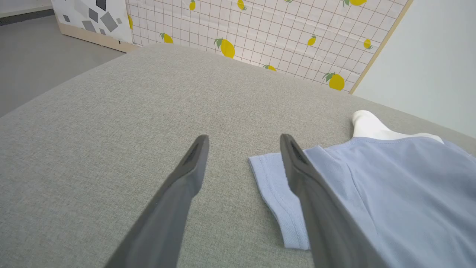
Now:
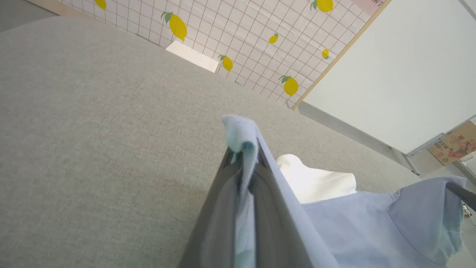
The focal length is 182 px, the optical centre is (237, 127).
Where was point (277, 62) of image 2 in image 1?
[319, 61]
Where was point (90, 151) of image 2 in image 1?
[192, 103]
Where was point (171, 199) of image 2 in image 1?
[245, 128]
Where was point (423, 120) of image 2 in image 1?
out of view
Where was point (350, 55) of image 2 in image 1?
[397, 43]
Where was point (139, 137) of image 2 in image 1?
[219, 97]
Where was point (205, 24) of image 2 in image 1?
[249, 41]
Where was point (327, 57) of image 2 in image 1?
[370, 47]
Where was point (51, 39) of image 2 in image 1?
[155, 53]
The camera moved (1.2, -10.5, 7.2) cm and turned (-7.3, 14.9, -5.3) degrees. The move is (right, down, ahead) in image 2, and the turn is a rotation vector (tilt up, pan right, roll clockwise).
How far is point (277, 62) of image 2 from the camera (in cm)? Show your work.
Same point in image 1: (319, 61)
Lens distortion: small
Without the rotation = (319, 61) rotated by (7.3, -14.9, 5.3) degrees = (276, 46)
Parallax in y = 46 − 62 = -16 px
Pixels from centre = 46 − 127 = -81 px
Depth = (focal length × move down − pixels from centre × move ahead) / parallax = (182 × (-10.5) − (-81) × 7.2) / (-16) = (-1911 − (-583.2)) / (-16) = -1327.8 / (-16) = 83.0 cm
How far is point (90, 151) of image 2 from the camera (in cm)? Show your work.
Same point in image 1: (192, 103)
Lens distortion: small
Without the rotation = (192, 103) rotated by (7.3, -14.9, 5.3) degrees = (139, 68)
Parallax in y = 68 − 151 = -83 px
Pixels from centre = 68 − 127 = -59 px
Depth = (focal length × move down − pixels from centre × move ahead) / parallax = (182 × (-10.5) − (-59) × 7.2) / (-83) = (-1911 − (-424.8)) / (-83) = -1486.2 / (-83) = 17.9 cm
